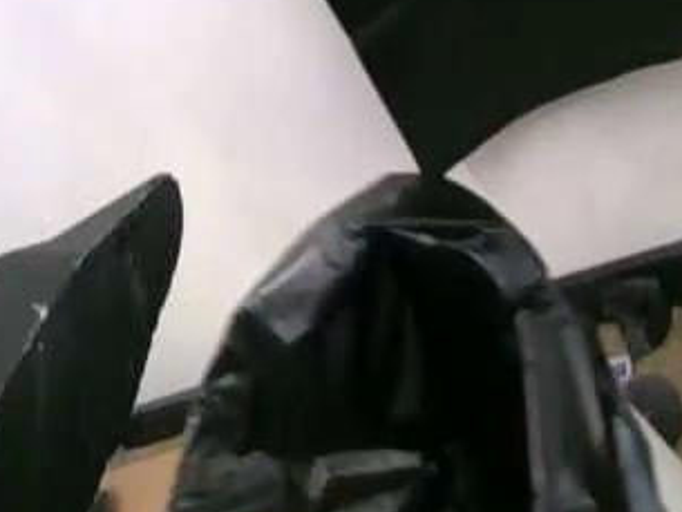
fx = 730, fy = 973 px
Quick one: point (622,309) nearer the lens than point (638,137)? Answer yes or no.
No.
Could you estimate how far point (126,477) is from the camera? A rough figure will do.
909 millimeters.
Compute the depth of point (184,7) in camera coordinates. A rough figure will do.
591 millimeters.
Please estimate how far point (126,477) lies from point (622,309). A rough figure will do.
598 millimeters.
